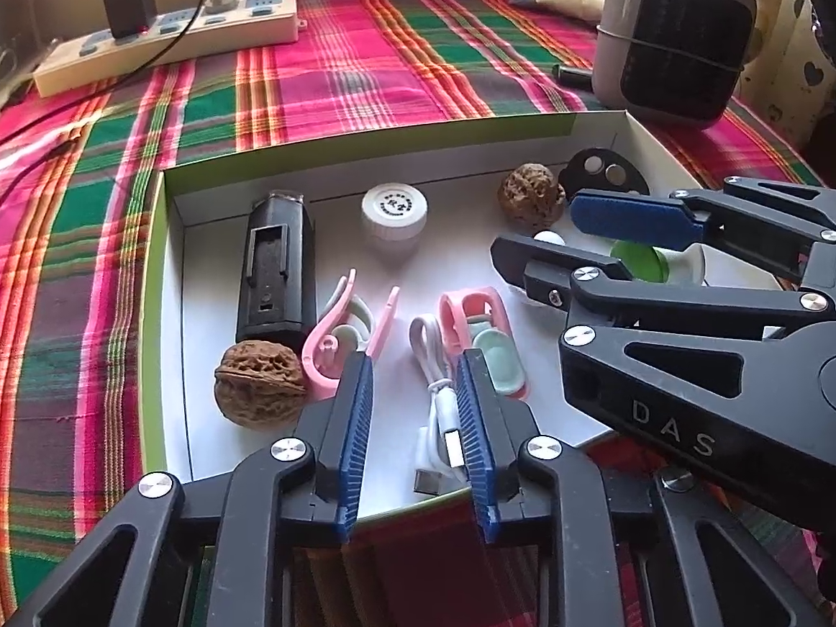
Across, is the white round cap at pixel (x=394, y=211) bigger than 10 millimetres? Yep.
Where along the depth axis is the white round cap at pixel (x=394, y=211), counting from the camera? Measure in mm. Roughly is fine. 175 millimetres.
